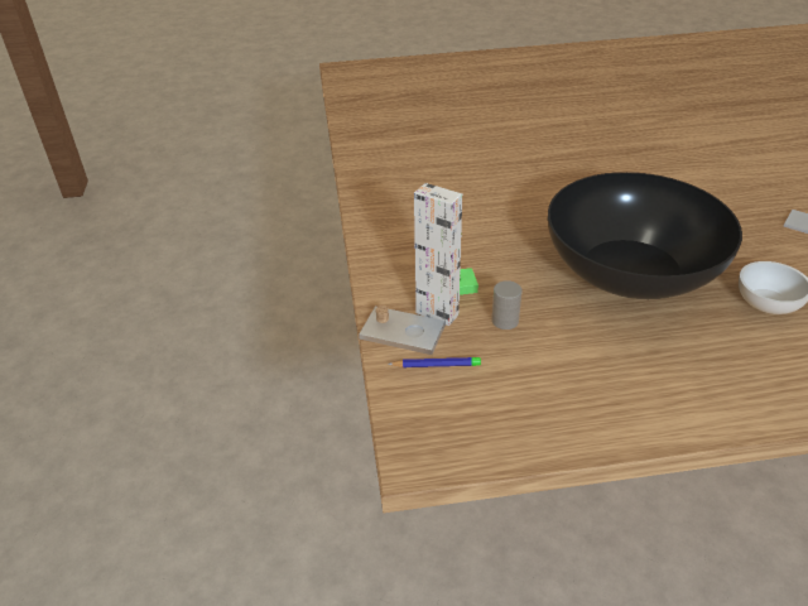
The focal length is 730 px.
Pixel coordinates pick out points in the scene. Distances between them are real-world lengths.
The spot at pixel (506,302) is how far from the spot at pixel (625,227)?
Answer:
approximately 290 mm
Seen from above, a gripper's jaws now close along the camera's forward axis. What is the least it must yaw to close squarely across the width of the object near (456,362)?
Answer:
approximately 1 deg
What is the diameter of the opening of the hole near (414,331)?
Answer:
approximately 25 mm
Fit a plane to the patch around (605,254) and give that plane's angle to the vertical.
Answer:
approximately 90 deg
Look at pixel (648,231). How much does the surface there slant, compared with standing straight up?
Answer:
approximately 52 deg
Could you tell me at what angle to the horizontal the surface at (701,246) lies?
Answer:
approximately 45 deg
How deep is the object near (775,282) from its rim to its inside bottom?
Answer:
approximately 33 mm
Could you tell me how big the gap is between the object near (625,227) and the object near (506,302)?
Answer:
approximately 77 mm
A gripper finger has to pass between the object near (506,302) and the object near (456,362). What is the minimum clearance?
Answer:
approximately 68 mm
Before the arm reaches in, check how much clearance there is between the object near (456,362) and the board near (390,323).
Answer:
approximately 14 mm
